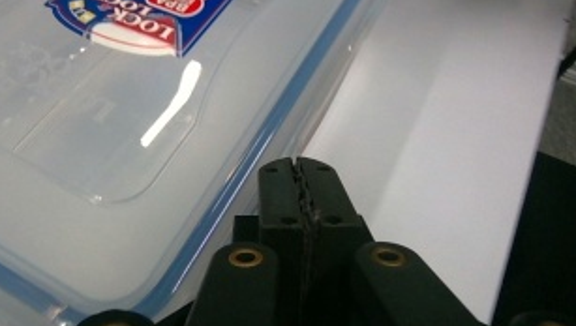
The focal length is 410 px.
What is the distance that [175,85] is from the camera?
0.667ft

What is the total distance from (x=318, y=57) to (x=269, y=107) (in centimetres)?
4.2

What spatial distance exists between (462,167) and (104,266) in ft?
0.52

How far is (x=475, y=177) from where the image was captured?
0.19 metres

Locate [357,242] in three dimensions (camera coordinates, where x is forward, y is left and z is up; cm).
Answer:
(8.0, -1.3, -1.6)

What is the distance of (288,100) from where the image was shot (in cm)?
20.2

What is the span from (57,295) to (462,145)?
182 mm

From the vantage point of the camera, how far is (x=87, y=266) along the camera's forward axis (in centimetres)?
15.0

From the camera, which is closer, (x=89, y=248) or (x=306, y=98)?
(x=89, y=248)

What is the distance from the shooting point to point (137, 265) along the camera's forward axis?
15.4 cm

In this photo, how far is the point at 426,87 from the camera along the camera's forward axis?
8.49 inches

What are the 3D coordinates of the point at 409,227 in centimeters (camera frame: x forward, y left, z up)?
(17.2, -5.0, -2.7)

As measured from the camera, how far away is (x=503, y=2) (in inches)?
10.12

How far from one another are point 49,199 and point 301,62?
13.8cm

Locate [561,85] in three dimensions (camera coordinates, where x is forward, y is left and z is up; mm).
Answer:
(1146, -724, 205)

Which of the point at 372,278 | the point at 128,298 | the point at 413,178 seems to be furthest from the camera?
the point at 413,178

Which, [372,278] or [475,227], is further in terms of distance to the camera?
[475,227]

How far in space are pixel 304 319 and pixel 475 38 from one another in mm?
211

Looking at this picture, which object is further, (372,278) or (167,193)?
(167,193)

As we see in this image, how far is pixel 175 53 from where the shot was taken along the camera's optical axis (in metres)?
0.21

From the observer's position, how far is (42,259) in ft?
0.49

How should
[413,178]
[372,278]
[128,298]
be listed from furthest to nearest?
[413,178] → [128,298] → [372,278]

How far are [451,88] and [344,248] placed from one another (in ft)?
0.54
